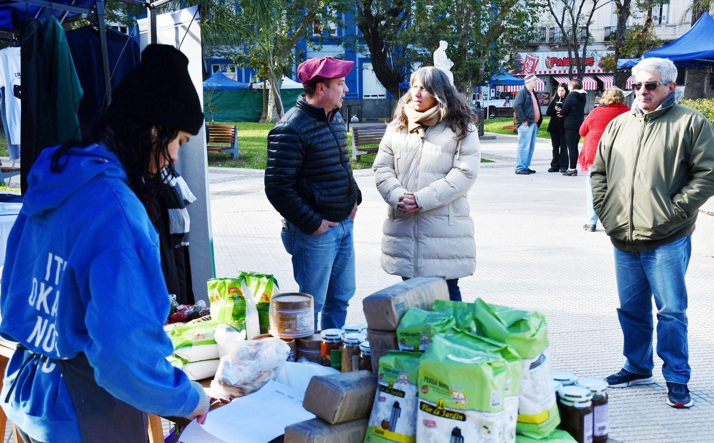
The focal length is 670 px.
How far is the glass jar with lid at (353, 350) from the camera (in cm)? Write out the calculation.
Edge pixels: (354, 332), (353, 371)
Actual span ≈ 13.9 cm
Apparent span = sqrt((354 - 353)^2 + (371 - 332)^2) = 39 px
Depth = focal length * actual span / apparent span = 670 * 13.9 / 39 = 238.8 cm
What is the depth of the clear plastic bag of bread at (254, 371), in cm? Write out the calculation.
Edge pixels: (212, 393), (283, 340)
Actual span ≈ 31.4 cm
Apparent span = sqrt((283 - 212)^2 + (393 - 340)^2) = 89 px
Depth = focal length * actual span / apparent span = 670 * 31.4 / 89 = 236.4 cm
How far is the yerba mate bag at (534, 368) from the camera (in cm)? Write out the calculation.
Edge pixels: (479, 298), (535, 438)
Actual span ≈ 42.1 cm
Apparent span = sqrt((535 - 479)^2 + (438 - 298)^2) = 151 px
Depth = focal length * actual span / apparent span = 670 * 42.1 / 151 = 186.8 cm
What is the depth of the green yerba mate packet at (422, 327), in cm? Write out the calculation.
Edge pixels: (398, 324), (453, 324)
Actual span ≈ 16.5 cm
Apparent span = 453 - 398 = 55 px
Depth = focal length * actual span / apparent span = 670 * 16.5 / 55 = 201.0 cm
